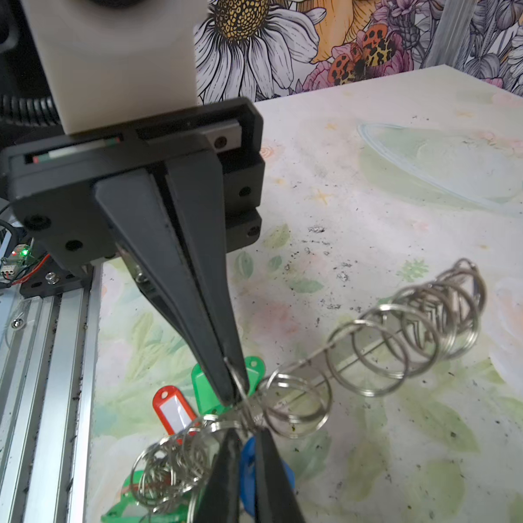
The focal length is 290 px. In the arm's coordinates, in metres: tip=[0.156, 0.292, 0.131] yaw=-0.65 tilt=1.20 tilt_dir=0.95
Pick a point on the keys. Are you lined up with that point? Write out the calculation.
Keys: pixel (266, 470)
Going straight down, the gripper lands at: (258, 500)
Offset right in the picture: about 0.007 m
Offset up in the picture: about -0.011 m (as if seen from straight overhead; perspective puts the point's pixel above the landing spot)
Picture right, in the arm's axes = (cos(yaw), sin(yaw)) = (cos(-0.65), sin(-0.65)) = (0.796, -0.605)
Picture up, in the arm's axes = (-sin(yaw), cos(yaw)) = (0.605, 0.796)
Move = offset right * picture right + offset up * picture up = 0.007 * (0.796, -0.605) + (-0.011) * (0.605, 0.796) = (-0.001, -0.013) m
Target = tip + move = (0.156, 0.292) + (-0.001, -0.013) = (0.155, 0.279) m
Distance to move = sqrt((-0.001)^2 + (-0.013)^2) = 0.013 m
Lined up (within 0.02 m)? 0.013 < 0.02, so yes
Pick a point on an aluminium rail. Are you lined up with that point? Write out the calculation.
Aluminium rail: pixel (53, 361)
Going straight down, the gripper lands at: (258, 500)
Offset right in the picture: about -0.181 m
Offset up in the picture: about 0.099 m
Picture right, in the arm's axes = (cos(yaw), sin(yaw)) = (cos(-0.65), sin(-0.65)) = (0.796, -0.605)
Picture up, in the arm's axes = (-sin(yaw), cos(yaw)) = (0.605, 0.796)
Move = offset right * picture right + offset up * picture up = -0.181 * (0.796, -0.605) + 0.099 * (0.605, 0.796) = (-0.084, 0.188) m
Target = tip + move = (0.156, 0.292) + (-0.084, 0.188) = (0.072, 0.480) m
Distance to move = sqrt((-0.084)^2 + 0.188^2) = 0.206 m
Lined up (within 0.02 m)? 0.206 >= 0.02, so no
